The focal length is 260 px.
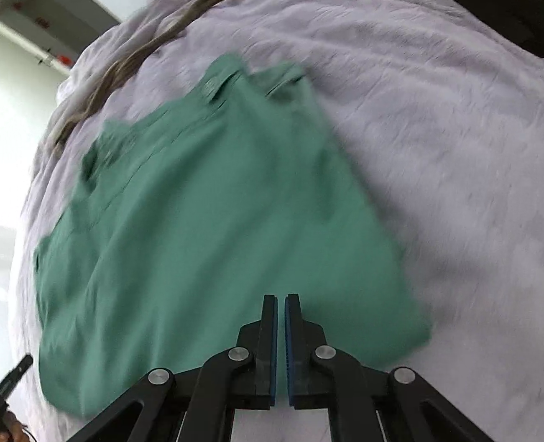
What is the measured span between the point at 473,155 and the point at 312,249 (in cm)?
12.6

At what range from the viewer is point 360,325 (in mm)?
119

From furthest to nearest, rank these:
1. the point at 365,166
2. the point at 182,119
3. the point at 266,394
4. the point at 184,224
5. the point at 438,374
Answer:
the point at 182,119 → the point at 184,224 → the point at 365,166 → the point at 438,374 → the point at 266,394

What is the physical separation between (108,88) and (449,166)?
0.635 m

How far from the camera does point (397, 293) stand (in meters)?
0.116

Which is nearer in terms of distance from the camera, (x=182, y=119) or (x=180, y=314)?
(x=180, y=314)

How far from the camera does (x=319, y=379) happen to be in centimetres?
6.7

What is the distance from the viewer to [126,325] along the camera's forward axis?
0.188 metres

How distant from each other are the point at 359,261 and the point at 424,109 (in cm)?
12.4

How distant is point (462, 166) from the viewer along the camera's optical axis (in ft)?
0.426

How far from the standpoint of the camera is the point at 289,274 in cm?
15.0

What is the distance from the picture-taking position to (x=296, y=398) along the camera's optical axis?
0.062m

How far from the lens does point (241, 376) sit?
0.224 ft

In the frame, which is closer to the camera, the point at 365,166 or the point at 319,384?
the point at 319,384

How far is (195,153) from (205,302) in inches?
4.94

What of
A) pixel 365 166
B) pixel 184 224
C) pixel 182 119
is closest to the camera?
pixel 365 166

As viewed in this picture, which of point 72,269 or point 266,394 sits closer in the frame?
point 266,394

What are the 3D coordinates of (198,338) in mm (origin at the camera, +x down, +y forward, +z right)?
(80, 161, -52)

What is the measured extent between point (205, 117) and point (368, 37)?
18.2cm

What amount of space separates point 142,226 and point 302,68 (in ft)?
0.670

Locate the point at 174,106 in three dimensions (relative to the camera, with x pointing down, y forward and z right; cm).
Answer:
(-13.3, 26.2, -11.2)

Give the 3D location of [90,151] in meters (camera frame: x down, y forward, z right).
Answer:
(-0.113, 0.323, -0.284)

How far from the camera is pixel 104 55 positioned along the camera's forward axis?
1.596ft
